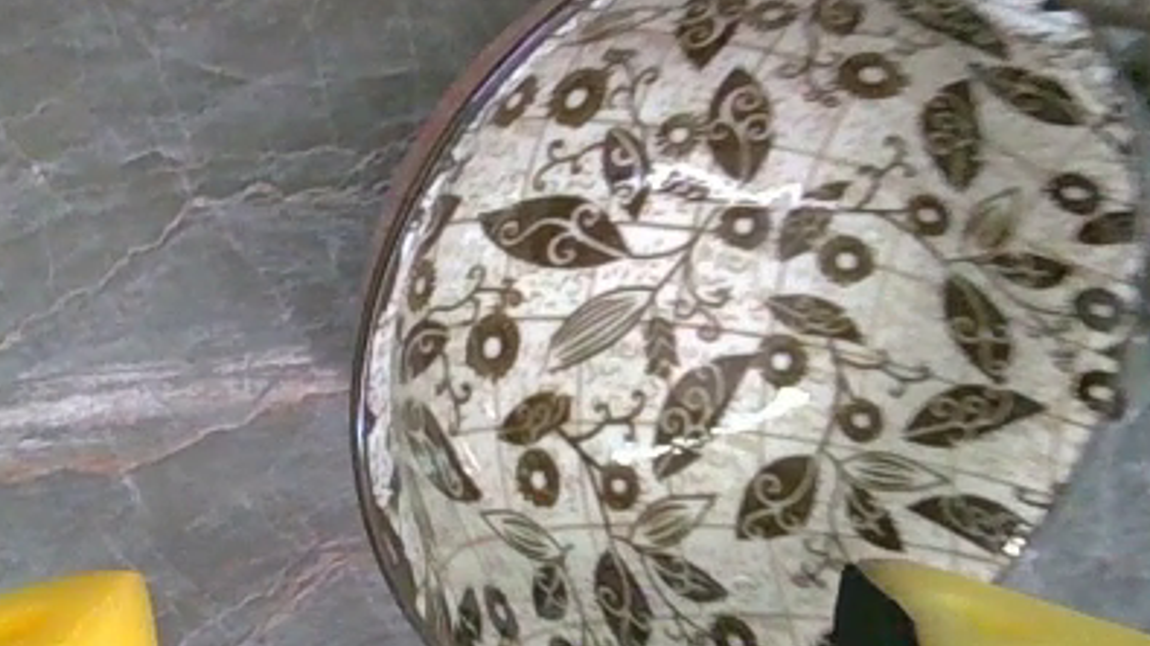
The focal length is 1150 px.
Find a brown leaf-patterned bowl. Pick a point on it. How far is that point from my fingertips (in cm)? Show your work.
Where the fingertips would meet: pixel (489, 624), depth: about 9.4 cm
Brown leaf-patterned bowl: pixel (758, 272), depth: about 19.5 cm
Forward = object depth - fingertip depth = 19.5 - 9.4 = 10.1 cm
Right of the fingertips: about 4.7 cm
Down from the fingertips: about -2.3 cm
Distance = sqrt(forward^2 + right^2 + down^2) = sqrt(10.1^2 + 4.7^2 + (-2.3)^2) = 11.4 cm
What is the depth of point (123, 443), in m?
0.179
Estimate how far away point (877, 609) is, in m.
0.083
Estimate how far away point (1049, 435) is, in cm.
17.1
